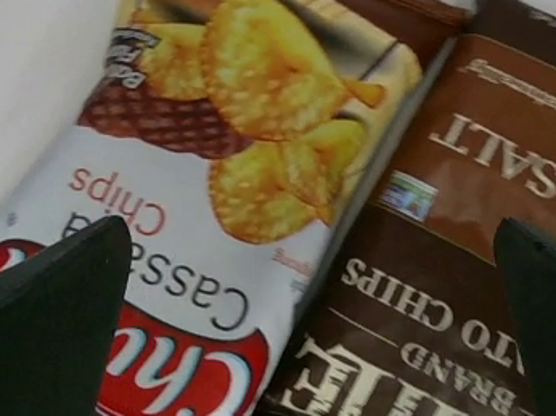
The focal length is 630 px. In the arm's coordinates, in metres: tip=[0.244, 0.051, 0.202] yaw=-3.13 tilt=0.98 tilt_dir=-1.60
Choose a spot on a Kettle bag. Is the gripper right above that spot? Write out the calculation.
Kettle bag: pixel (465, 206)
Going straight down, the gripper lands at: (301, 231)
Offset right in the image ≈ 0.078 m
Offset up in the image ≈ 0.012 m
Image right, in the arm's axes = (cos(yaw), sin(yaw)) = (cos(-3.13), sin(-3.13)) = (-1.000, -0.012)
Image up, in the arm's axes = (-sin(yaw), cos(yaw)) = (0.012, -1.000)
Move = offset right × image right + offset up × image up = 0.078 × (-1.000, -0.012) + 0.012 × (0.012, -1.000) = (-0.078, -0.013) m
Target = tip + move = (0.244, 0.051) + (-0.078, -0.013) = (0.166, 0.038) m
Length of the move = √((-0.078)² + (-0.013)²) = 0.079 m
Lined up (within 0.02 m)? 0.079 ≥ 0.02, so no
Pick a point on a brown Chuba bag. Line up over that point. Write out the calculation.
Brown Chuba bag: pixel (211, 167)
Going straight down, the gripper lands at: (301, 231)
Offset right in the image ≈ -0.039 m
Offset up in the image ≈ 0.025 m
Image right, in the arm's axes = (cos(yaw), sin(yaw)) = (cos(-3.13), sin(-3.13)) = (-1.000, -0.012)
Image up, in the arm's axes = (-sin(yaw), cos(yaw)) = (0.012, -1.000)
Move = offset right × image right + offset up × image up = -0.039 × (-1.000, -0.012) + 0.025 × (0.012, -1.000) = (0.039, -0.025) m
Target = tip + move = (0.244, 0.051) + (0.039, -0.025) = (0.283, 0.026) m
Length of the move = √(0.039² + (-0.025)²) = 0.046 m
Already lined up (within 0.02 m)? 0.046 ≥ 0.02, so no
